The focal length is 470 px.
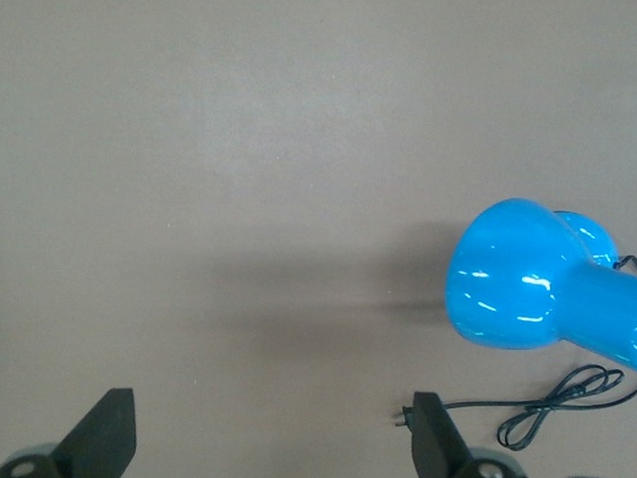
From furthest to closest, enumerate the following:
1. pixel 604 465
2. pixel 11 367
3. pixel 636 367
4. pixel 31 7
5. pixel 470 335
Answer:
pixel 604 465, pixel 11 367, pixel 31 7, pixel 470 335, pixel 636 367

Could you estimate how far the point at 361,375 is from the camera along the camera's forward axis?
57.6 cm

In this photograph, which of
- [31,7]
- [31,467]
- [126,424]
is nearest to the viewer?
[31,467]

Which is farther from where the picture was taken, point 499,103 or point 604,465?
point 604,465

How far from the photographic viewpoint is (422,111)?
53.6 centimetres

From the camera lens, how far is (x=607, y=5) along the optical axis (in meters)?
0.525

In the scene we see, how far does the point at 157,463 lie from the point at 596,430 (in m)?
0.547

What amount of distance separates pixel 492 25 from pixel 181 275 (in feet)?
1.491

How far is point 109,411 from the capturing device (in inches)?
5.20

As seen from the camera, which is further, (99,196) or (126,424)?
(99,196)

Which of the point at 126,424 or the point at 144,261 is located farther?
the point at 144,261

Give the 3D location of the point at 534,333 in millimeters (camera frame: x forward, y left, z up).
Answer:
(311, -141, -61)

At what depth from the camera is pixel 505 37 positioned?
1.729 ft

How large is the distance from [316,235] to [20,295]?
35.8cm

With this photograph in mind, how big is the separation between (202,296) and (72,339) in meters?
0.166

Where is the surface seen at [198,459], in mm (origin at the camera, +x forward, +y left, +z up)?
(586, 149, -273)

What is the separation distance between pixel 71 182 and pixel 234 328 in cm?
25.3

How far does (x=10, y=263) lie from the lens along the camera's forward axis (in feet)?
1.793

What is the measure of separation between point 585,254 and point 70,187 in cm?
51.7

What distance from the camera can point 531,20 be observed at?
20.67 inches

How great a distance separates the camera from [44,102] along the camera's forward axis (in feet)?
1.717

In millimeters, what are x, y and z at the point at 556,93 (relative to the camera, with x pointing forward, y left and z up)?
(537, -271, 166)

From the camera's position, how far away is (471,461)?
0.112 m
